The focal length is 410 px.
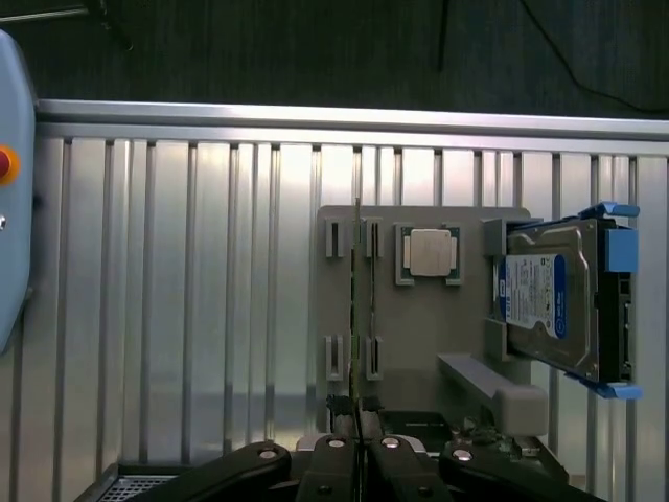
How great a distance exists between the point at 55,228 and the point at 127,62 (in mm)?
1066

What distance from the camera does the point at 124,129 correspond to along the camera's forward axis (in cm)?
39.2

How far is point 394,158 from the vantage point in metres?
0.41

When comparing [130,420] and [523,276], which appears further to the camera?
[130,420]

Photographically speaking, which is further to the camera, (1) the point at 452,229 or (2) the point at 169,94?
(2) the point at 169,94

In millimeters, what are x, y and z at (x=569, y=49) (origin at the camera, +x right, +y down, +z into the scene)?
(758, -664, 1310)

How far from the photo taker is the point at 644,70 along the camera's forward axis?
132.4cm

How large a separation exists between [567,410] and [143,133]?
496mm

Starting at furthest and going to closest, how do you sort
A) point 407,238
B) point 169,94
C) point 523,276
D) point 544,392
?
point 169,94 → point 407,238 → point 523,276 → point 544,392

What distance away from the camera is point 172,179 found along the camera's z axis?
1.292 ft

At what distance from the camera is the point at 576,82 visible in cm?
130.8

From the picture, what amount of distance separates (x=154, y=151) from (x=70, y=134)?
0.260ft

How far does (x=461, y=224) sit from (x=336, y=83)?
1.01m

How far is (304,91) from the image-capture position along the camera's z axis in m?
1.25

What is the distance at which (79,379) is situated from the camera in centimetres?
38.6

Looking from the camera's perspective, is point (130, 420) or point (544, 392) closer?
point (544, 392)

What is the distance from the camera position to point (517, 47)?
51.12 inches

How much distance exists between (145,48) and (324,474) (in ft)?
4.72

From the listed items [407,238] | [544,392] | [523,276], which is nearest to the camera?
[544,392]

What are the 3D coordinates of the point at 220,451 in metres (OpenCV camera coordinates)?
(-0.108, 0.186, 0.389)

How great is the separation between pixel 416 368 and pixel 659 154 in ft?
1.08

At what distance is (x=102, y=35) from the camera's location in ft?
4.02

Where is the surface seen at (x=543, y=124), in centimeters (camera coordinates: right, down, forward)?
(20.9, -13.1, 40.9)
